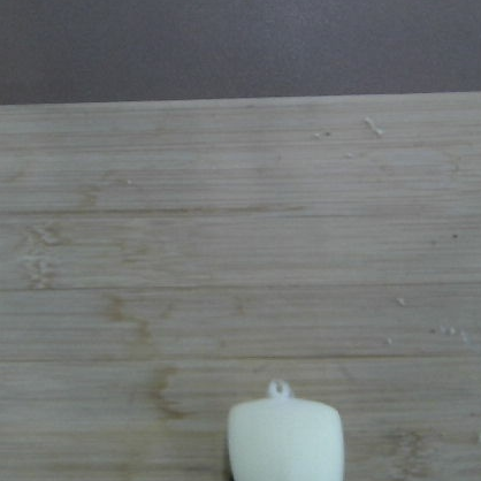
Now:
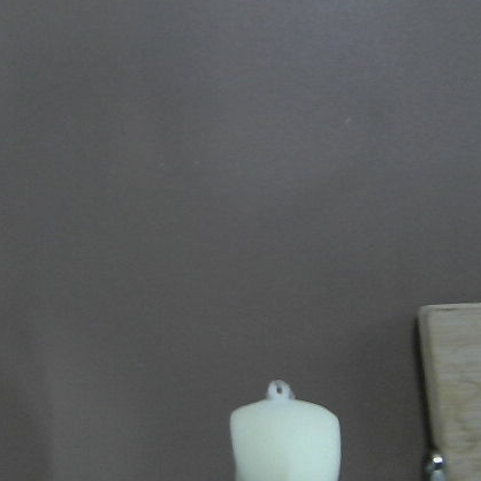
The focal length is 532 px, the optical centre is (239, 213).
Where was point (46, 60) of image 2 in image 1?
out of view
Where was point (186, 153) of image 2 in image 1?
out of view
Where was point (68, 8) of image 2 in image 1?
out of view
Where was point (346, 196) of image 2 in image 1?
out of view
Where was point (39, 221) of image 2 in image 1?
out of view
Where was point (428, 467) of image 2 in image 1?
out of view
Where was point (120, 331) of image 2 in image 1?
out of view
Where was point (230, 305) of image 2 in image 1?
out of view
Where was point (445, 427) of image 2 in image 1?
out of view
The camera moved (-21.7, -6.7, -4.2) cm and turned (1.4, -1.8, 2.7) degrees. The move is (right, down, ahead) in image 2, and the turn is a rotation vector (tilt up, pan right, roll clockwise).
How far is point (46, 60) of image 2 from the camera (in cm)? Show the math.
Same point in image 1: out of view, so can't triangulate
Estimated depth ≈ 27.8 cm
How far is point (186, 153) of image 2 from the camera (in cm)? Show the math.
Same point in image 1: out of view, so can't triangulate
Estimated depth ≈ 26.7 cm
